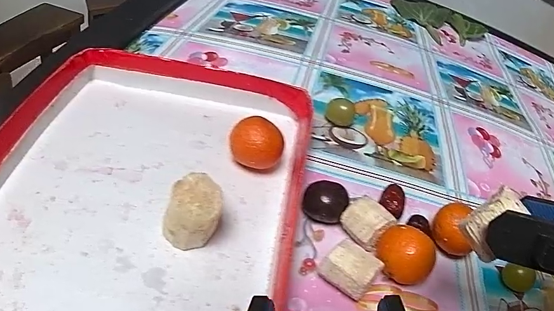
To move the green fruit seen at (338, 112) onto the spot of the tangerine seen at (254, 140) by the shortest path, which way does it go in the image, left or right?
Answer:
Left.
Explaining to a person looking back at the camera: is the tangerine seen at (254, 140) on their right or left relative to the green fruit seen at (338, 112)?
Answer:
Right.
